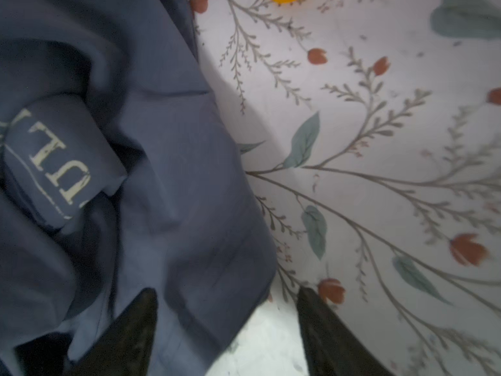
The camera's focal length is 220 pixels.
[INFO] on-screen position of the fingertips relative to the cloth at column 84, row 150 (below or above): Below.
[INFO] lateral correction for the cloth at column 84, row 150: Left.
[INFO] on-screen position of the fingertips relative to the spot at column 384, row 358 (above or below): Above.
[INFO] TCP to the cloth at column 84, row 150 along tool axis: 37 mm.
